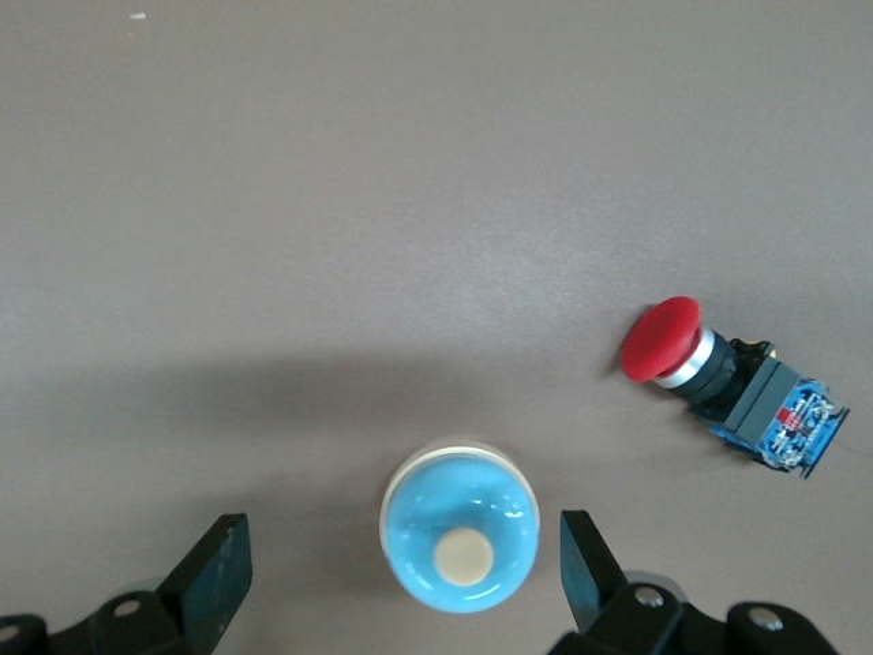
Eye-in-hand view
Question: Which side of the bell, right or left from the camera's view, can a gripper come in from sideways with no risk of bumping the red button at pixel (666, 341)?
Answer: left

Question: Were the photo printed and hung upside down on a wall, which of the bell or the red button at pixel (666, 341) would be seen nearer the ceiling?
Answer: the bell

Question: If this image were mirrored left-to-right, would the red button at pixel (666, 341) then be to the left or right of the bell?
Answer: left

